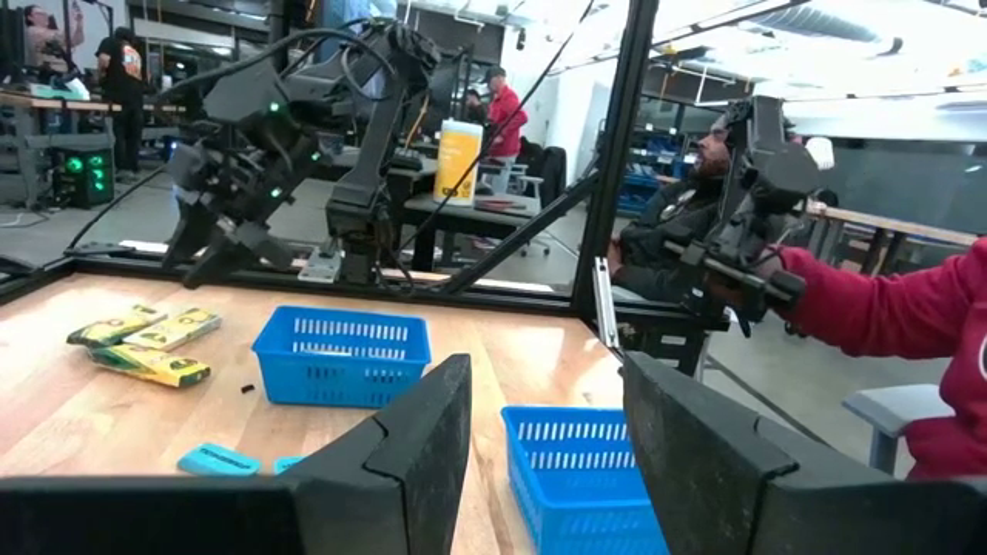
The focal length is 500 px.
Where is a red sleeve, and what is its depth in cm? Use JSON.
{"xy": [879, 316], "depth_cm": 55.5}
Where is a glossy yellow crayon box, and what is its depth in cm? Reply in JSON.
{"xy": [104, 332], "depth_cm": 47.5}
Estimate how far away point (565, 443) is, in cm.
39.8
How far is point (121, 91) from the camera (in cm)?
362.3
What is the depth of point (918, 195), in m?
3.259
